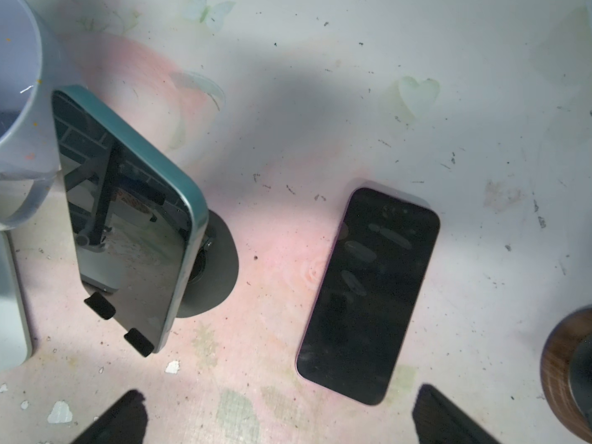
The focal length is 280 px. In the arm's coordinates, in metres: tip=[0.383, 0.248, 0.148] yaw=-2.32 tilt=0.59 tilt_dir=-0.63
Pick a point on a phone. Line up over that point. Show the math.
Phone: at (370, 287)
Going straight down, the gripper lands at: (284, 328)
Gap right in the picture ≈ 0.066 m
Gap up in the picture ≈ 0.031 m
Picture right, in the arm's axes = (cos(yaw), sin(yaw)) = (cos(-2.32), sin(-2.32)) = (-0.681, -0.732)
Picture up, in the arm's axes = (-sin(yaw), cos(yaw)) = (0.732, -0.681)
Move = gap right × picture right + gap up × picture up = 0.066 × (-0.681, -0.732) + 0.031 × (0.732, -0.681) = (-0.022, -0.069) m
New position = tip + move = (0.383, 0.248) + (-0.022, -0.069) = (0.361, 0.179) m
Distance to move = √((-0.022)² + (-0.069)²) = 0.072 m
Lined up before moving (within 0.02 m)? 0.072 ≥ 0.02, so no
